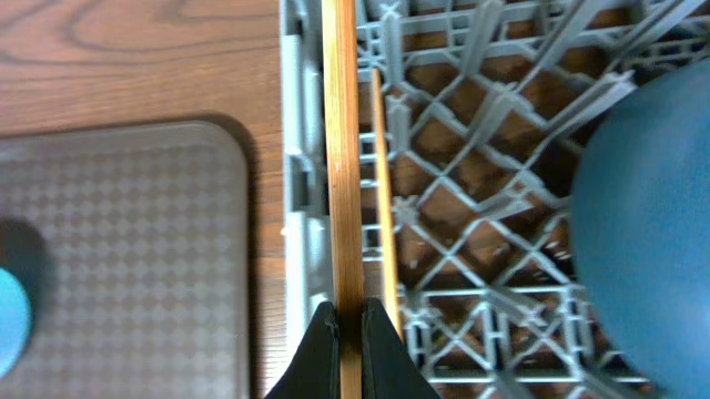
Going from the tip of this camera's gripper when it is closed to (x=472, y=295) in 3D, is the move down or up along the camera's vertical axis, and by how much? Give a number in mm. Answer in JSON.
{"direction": "down", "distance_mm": 30}

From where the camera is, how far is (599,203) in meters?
0.177

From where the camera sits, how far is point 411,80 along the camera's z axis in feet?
0.914

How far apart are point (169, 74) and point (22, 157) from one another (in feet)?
0.504

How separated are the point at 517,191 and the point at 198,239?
0.805 ft

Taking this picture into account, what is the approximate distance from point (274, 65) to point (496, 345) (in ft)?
0.885

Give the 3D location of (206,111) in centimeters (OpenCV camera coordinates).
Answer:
(-12.3, -7.4, 30.5)

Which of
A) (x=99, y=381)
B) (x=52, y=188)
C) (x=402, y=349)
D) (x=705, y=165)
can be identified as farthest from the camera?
(x=52, y=188)

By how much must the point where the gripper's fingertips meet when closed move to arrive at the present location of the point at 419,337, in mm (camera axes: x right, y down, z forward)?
(46, 59, 146)

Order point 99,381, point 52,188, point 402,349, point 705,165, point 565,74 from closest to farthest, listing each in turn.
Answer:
point 402,349
point 705,165
point 565,74
point 99,381
point 52,188

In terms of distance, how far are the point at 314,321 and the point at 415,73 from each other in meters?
0.242

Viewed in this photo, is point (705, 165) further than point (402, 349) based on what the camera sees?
Yes

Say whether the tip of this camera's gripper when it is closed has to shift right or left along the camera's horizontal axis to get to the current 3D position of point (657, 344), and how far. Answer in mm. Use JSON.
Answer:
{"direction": "right", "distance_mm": 135}

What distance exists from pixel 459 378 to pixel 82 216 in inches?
12.82

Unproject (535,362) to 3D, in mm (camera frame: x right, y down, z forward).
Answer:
(120, 108, 233)

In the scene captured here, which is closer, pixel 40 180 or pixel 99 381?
pixel 99 381

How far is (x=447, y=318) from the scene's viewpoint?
24.4 cm

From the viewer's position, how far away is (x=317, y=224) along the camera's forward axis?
0.667ft

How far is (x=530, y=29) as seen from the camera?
10.59 inches

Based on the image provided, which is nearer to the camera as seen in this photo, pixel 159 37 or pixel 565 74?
pixel 565 74

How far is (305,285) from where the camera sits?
0.174m

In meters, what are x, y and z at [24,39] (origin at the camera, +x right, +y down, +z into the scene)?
(-0.313, -0.152, 0.343)

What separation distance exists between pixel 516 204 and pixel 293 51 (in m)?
0.138

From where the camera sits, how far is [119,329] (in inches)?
11.27

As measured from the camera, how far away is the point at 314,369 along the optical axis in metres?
0.061

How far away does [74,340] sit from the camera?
290 millimetres

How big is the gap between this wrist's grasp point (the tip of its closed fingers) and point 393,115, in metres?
0.131
